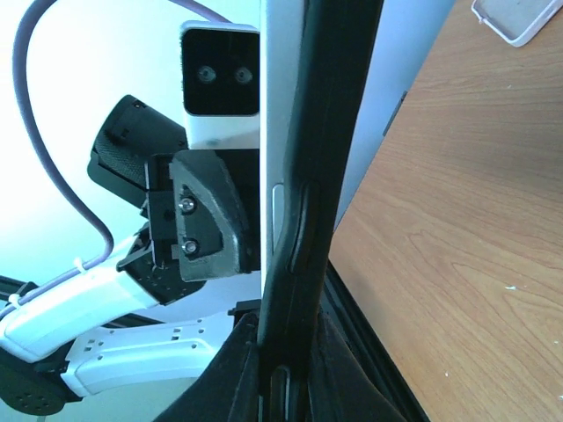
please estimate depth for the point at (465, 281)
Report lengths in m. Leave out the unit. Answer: 0.315
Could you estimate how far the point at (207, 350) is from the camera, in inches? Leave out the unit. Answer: 14.2
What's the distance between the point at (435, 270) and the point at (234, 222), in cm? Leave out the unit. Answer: 29.8
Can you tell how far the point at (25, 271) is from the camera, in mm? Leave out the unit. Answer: 664
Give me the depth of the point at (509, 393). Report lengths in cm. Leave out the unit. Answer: 24.4
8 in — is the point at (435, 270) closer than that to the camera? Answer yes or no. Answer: no
